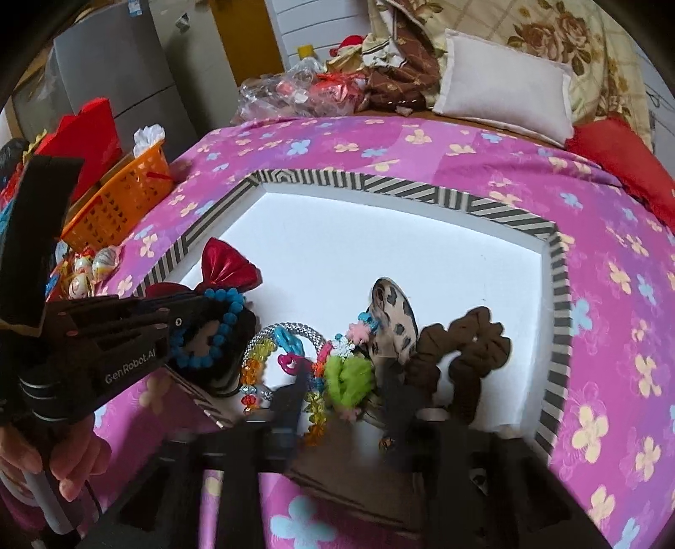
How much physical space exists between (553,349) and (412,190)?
17.1cm

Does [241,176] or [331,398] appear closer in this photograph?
[331,398]

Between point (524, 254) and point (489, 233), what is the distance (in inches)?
1.46

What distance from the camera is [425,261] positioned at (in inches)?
7.70

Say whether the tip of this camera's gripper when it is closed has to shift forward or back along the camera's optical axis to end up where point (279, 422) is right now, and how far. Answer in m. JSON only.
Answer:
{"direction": "back", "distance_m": 0.051}

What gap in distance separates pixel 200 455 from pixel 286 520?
0.294ft

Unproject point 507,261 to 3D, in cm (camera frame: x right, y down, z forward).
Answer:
(13.8, -3.2, 18.1)

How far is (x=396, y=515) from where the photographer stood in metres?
0.101

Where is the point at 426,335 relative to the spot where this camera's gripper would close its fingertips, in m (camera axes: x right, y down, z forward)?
(0.047, -0.017, 0.010)

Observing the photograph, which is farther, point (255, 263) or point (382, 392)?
point (255, 263)

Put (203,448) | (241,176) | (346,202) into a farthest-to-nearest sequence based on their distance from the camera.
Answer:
(241,176) → (346,202) → (203,448)

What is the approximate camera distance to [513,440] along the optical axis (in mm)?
60

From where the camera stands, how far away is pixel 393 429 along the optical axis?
80 mm

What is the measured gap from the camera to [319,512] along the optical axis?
109 mm

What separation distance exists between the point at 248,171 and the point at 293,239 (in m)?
0.250

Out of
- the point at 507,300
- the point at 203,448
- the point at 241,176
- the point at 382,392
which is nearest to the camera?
the point at 203,448

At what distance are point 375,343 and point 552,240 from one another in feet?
0.560

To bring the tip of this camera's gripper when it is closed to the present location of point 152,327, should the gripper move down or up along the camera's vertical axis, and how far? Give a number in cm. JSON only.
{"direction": "up", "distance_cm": 2.3}

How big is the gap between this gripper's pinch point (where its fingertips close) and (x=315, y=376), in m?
0.024

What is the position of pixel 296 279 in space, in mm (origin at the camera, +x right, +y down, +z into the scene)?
(-35, -16, 209)

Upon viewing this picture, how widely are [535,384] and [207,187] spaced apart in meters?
0.513

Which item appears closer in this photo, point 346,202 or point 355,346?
point 355,346

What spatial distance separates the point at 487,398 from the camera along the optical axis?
12.8 cm

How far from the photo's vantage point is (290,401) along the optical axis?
92 mm

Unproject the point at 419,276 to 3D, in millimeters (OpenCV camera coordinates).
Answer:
(60, -18, 189)

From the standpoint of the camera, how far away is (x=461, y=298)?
0.171m

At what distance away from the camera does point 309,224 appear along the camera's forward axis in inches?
9.80
